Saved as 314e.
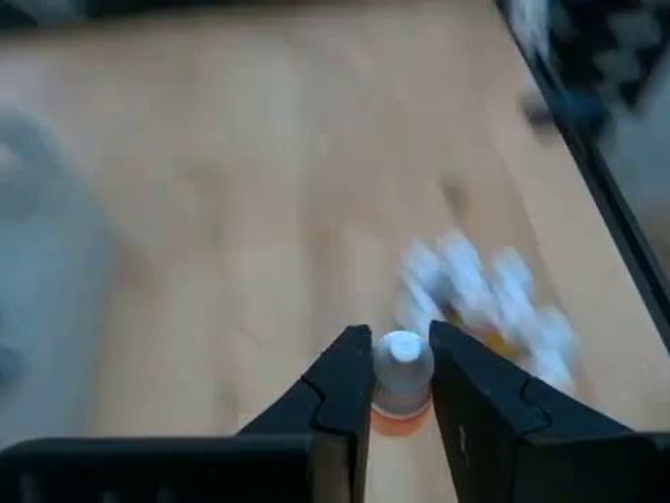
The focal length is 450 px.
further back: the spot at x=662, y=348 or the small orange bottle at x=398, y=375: the spot at x=662, y=348
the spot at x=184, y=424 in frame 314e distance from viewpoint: 22 cm
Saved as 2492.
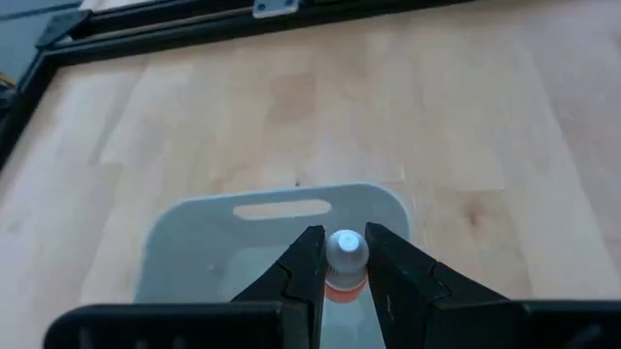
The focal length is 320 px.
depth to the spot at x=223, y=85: 31 cm
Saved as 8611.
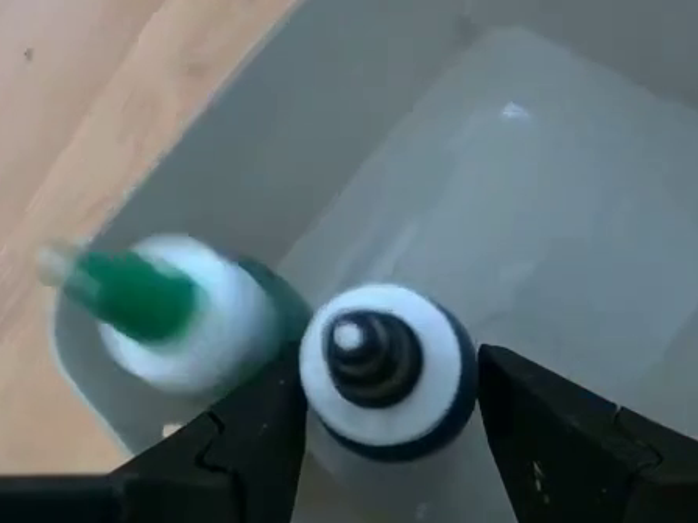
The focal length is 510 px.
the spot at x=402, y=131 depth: 20 cm
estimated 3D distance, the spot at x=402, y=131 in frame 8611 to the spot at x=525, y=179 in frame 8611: 5 cm
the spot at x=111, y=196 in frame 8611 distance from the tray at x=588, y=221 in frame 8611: 19 cm
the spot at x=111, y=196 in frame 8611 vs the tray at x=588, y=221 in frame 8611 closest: the tray at x=588, y=221 in frame 8611
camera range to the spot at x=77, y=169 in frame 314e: 33 cm
